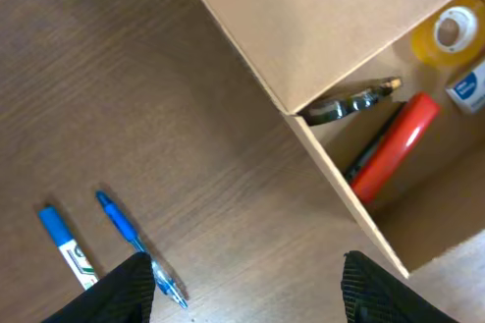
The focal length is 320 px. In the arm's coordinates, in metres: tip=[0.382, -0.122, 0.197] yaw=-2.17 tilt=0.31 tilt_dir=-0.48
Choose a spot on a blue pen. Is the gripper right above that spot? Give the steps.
Blue pen: at (167, 285)
Going straight down, the gripper lands at: (259, 159)
Offset right in the picture ≈ -0.090 m
Offset up in the picture ≈ -0.128 m
Picture right, in the arm's axes = (cos(yaw), sin(yaw)) = (cos(-2.17), sin(-2.17)) = (-0.564, -0.826)
Picture up, in the arm's axes = (-sin(yaw), cos(yaw)) = (0.826, -0.564)
Move = offset right · picture right + offset up · picture up = -0.090 · (-0.564, -0.826) + (-0.128) · (0.826, -0.564) = (-0.055, 0.147) m
Target = tip + move = (0.382, -0.122) + (-0.055, 0.147) = (0.327, 0.025) m
Distance to move = √((-0.055)² + 0.147²) = 0.157 m
Lined up (within 0.02 m)? 0.157 ≥ 0.02, so no
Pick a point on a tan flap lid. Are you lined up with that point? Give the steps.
Tan flap lid: at (308, 26)
Going straight down, the gripper lands at: (259, 159)
Offset right in the picture ≈ 0.030 m
Offset up in the picture ≈ 0.096 m
Picture right, in the arm's axes = (cos(yaw), sin(yaw)) = (cos(-2.17), sin(-2.17)) = (-0.564, -0.826)
Picture up, in the arm's axes = (-sin(yaw), cos(yaw)) = (0.826, -0.564)
Move = offset right · picture right + offset up · picture up = 0.030 · (-0.564, -0.826) + 0.096 · (0.826, -0.564) = (0.062, -0.079) m
Target = tip + move = (0.382, -0.122) + (0.062, -0.079) = (0.444, -0.201) m
Distance to move = √(0.062² + (-0.079)²) = 0.100 m
Lined up (within 0.02 m)? 0.100 ≥ 0.02, so no
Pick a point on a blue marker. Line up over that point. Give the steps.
Blue marker: at (58, 231)
Going straight down, the gripper lands at: (259, 159)
Offset right in the picture ≈ -0.193 m
Offset up in the picture ≈ -0.071 m
Picture right, in the arm's axes = (cos(yaw), sin(yaw)) = (cos(-2.17), sin(-2.17)) = (-0.564, -0.826)
Picture up, in the arm's axes = (-sin(yaw), cos(yaw)) = (0.826, -0.564)
Move = offset right · picture right + offset up · picture up = -0.193 · (-0.564, -0.826) + (-0.071) · (0.826, -0.564) = (0.050, 0.199) m
Target = tip + move = (0.382, -0.122) + (0.050, 0.199) = (0.432, 0.077) m
Distance to move = √(0.050² + 0.199²) = 0.205 m
Lined up already (within 0.02 m)? 0.205 ≥ 0.02, so no
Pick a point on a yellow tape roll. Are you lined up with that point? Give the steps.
Yellow tape roll: at (451, 36)
Going straight down, the gripper lands at: (259, 159)
Offset right in the picture ≈ 0.167 m
Offset up in the picture ≈ 0.110 m
Picture right, in the arm's axes = (cos(yaw), sin(yaw)) = (cos(-2.17), sin(-2.17)) = (-0.564, -0.826)
Picture up, in the arm's axes = (-sin(yaw), cos(yaw)) = (0.826, -0.564)
Move = offset right · picture right + offset up · picture up = 0.167 · (-0.564, -0.826) + 0.110 · (0.826, -0.564) = (-0.003, -0.200) m
Target = tip + move = (0.382, -0.122) + (-0.003, -0.200) = (0.379, -0.322) m
Distance to move = √((-0.003)² + (-0.200)²) = 0.200 m
Lined up (within 0.02 m)? 0.200 ≥ 0.02, so no
